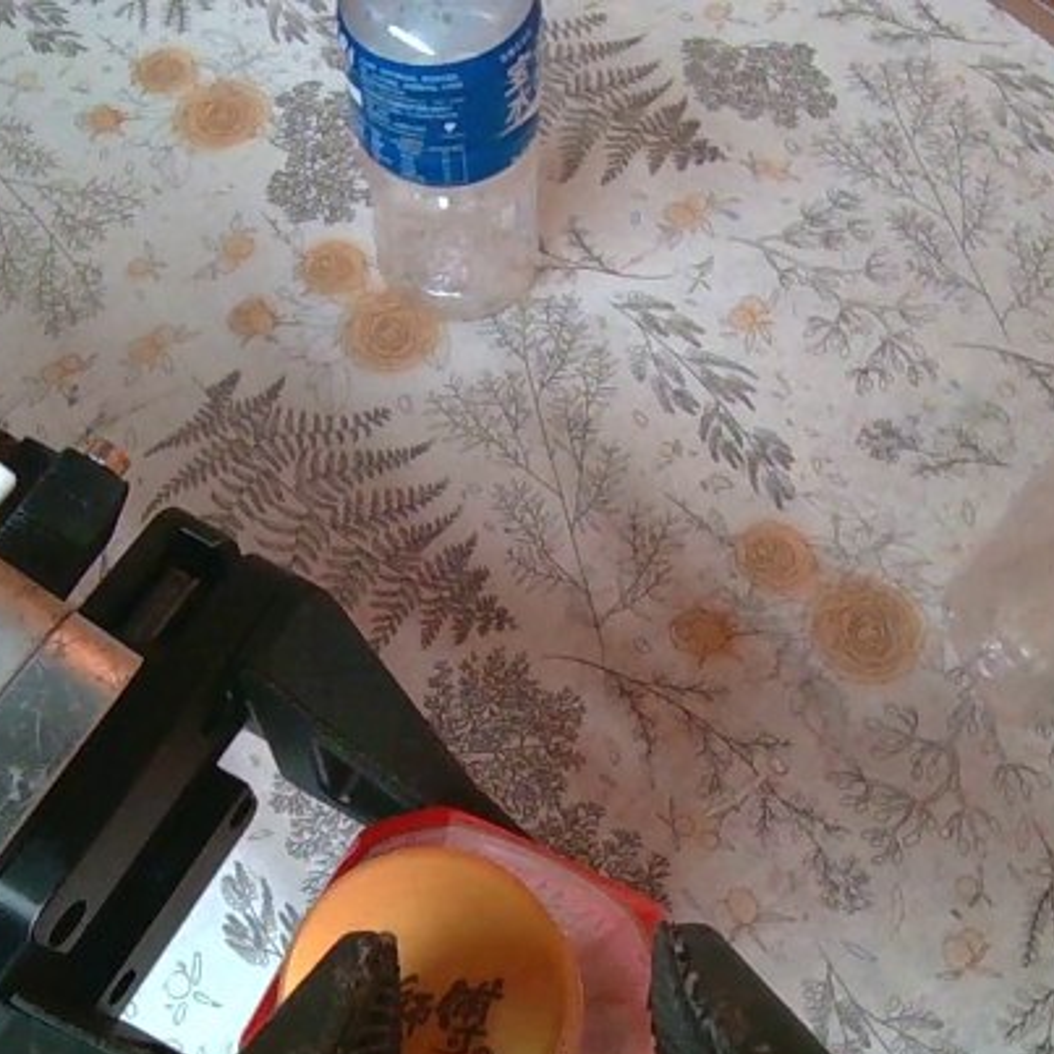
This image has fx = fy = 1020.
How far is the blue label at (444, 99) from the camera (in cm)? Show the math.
True size ~ 5.9 cm
Opposite edges: (353, 110), (537, 88)
Size in pixels = sqrt((537 - 353)**2 + (110 - 88)**2) = 185 px
Depth = focal length * true size / size in pixels = 1020 * 5.9 / 185 = 32.5 cm
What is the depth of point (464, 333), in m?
0.40
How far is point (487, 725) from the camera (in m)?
0.34
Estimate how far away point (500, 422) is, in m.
0.39
